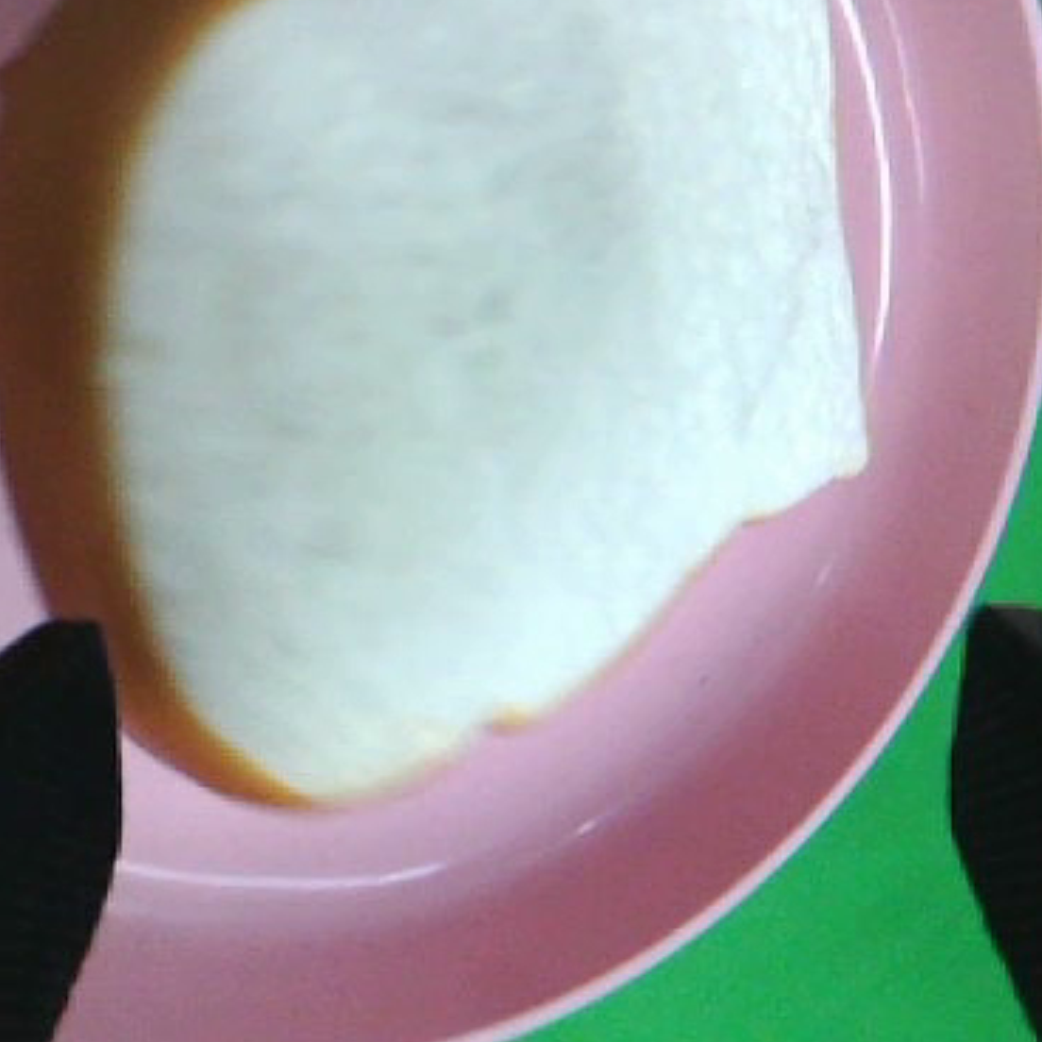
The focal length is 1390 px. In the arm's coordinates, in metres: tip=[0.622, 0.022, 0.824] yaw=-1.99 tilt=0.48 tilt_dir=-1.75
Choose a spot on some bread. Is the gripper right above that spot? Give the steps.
Bread: pixel (414, 287)
Spot straight below the gripper: (312, 499)
Offset right in the image: about 0.014 m
Offset up in the image: about 0.025 m
Image right, in the arm's axes = (cos(yaw), sin(yaw)) = (cos(-1.99), sin(-1.99)) = (-0.407, -0.913)
Image up, in the arm's axes = (-sin(yaw), cos(yaw)) = (0.913, -0.407)
Move = offset right * image right + offset up * image up = 0.014 * (-0.407, -0.913) + 0.025 * (0.913, -0.407) = (0.017, -0.023) m
Goal = tip + move = (0.622, 0.022) + (0.017, -0.023) = (0.639, -0.001) m
Distance to move = sqrt(0.017^2 + (-0.023)^2) = 0.029 m
Lined up (within 0.02 m)? 0.029 >= 0.02, so no
